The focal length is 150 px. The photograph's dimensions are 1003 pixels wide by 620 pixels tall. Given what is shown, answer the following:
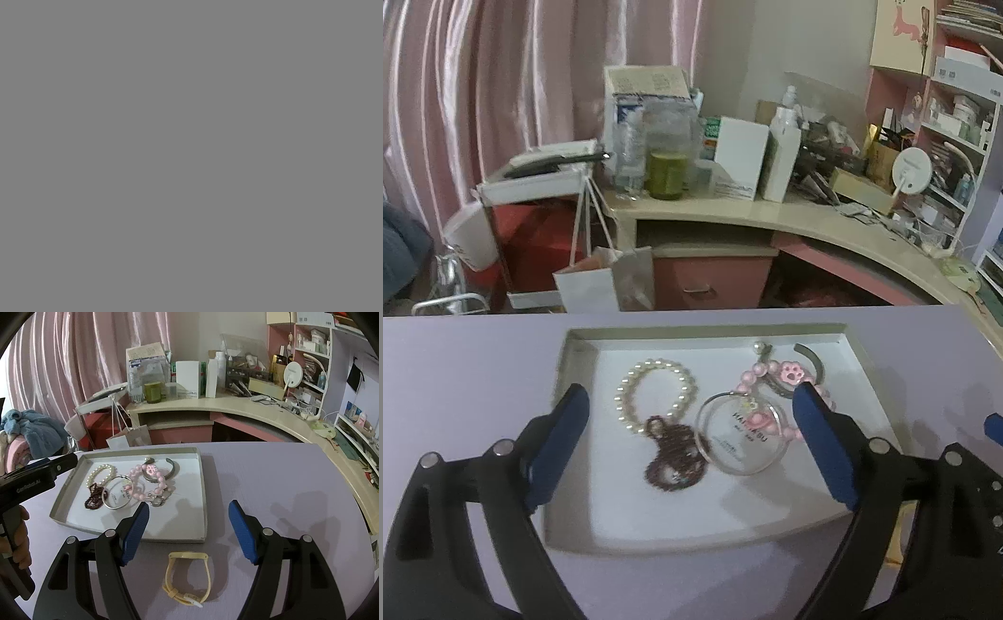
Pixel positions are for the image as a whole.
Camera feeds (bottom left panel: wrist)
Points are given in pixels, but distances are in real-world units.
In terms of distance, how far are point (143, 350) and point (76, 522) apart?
2.586 feet

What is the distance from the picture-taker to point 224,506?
0.230 meters

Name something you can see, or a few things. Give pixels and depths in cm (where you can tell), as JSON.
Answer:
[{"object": "table", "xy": [284, 478], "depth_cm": 26.6}, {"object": "yellow watch band", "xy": [187, 579]}, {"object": "tray", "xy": [168, 523], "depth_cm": 21.2}, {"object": "lavender desk", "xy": [272, 478], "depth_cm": 26.8}]

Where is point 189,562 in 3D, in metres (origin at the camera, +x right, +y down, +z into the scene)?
(0.001, 0.130, 0.167)

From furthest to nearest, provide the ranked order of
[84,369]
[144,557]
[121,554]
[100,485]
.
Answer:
[84,369] → [100,485] → [144,557] → [121,554]

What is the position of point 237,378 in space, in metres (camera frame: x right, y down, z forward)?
(0.286, -0.520, 0.732)

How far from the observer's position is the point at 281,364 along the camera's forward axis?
0.622 metres

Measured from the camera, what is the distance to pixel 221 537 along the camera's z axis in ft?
0.629

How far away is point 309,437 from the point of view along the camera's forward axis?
1.363 feet

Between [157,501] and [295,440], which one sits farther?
[295,440]

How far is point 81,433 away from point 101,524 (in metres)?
0.542

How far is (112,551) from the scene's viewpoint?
0.204 ft

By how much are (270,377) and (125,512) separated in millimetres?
1086

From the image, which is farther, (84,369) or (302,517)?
(84,369)

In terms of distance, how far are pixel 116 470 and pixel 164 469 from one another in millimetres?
110

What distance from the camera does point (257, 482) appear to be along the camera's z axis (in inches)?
10.37

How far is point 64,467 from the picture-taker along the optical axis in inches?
4.72

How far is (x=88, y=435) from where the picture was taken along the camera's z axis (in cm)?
58.9
